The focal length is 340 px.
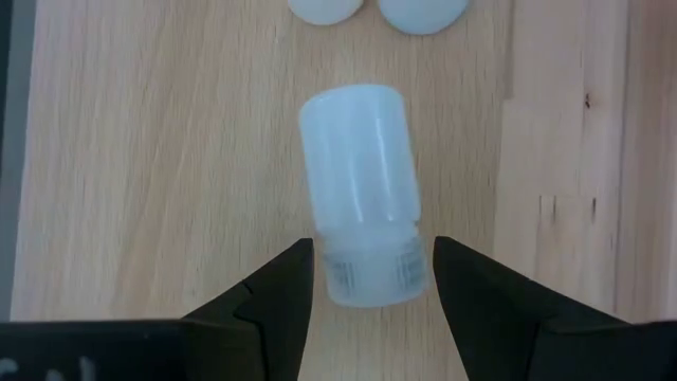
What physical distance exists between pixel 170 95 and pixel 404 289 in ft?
0.37

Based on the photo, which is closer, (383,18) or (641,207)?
(383,18)

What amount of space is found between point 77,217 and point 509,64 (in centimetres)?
28.0

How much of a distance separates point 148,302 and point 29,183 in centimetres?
7.3

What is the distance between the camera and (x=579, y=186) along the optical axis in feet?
0.80

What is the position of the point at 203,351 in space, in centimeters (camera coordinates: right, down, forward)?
(-1.6, 1.9, 4.0)

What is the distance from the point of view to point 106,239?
0.444 ft

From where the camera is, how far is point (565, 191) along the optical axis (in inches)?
9.67

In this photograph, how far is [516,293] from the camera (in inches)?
2.67

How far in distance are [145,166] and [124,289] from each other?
0.05 m

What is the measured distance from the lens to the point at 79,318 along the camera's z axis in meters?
0.14

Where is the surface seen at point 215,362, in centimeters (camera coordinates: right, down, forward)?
(-1.6, 2.1, 4.3)

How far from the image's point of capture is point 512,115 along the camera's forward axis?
0.826 feet

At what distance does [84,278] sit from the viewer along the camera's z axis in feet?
0.45

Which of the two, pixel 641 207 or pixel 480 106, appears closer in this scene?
pixel 480 106

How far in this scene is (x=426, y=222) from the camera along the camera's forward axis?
118mm

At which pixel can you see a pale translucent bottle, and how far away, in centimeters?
[358,159], 10.7 centimeters

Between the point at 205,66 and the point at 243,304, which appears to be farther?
the point at 205,66
